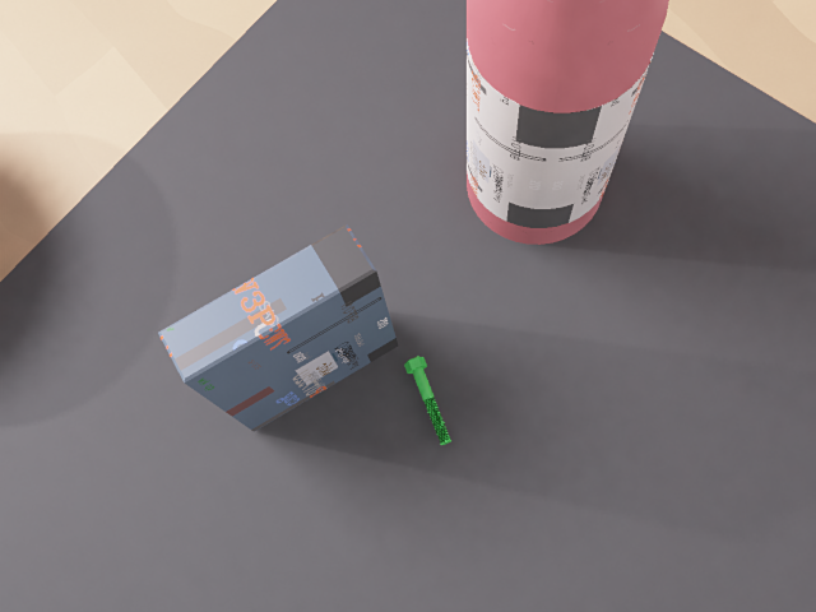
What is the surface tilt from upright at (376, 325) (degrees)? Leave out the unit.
0
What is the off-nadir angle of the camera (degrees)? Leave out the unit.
18
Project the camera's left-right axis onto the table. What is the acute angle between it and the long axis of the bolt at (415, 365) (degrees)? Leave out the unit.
69
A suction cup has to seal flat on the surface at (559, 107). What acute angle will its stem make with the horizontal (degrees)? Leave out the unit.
1
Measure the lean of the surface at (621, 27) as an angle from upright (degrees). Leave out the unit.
22
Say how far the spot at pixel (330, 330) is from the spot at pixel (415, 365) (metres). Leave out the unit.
0.052
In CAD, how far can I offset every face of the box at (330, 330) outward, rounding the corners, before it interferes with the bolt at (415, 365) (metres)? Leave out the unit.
0.007
